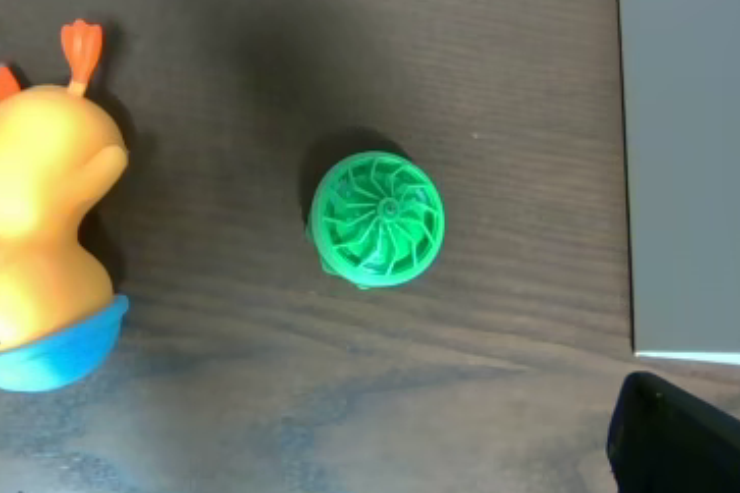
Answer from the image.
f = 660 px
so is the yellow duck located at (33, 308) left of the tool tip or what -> Yes.
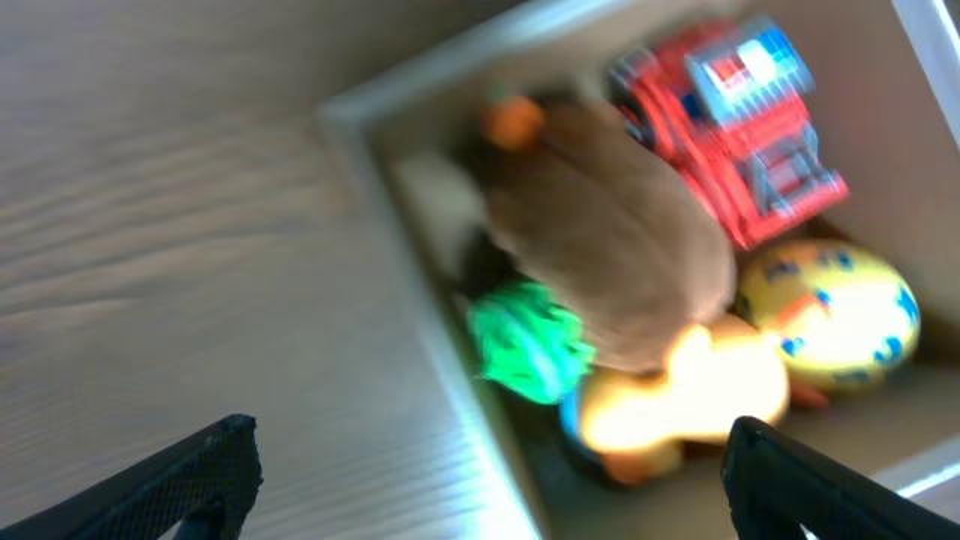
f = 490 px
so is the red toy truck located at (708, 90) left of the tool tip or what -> No.
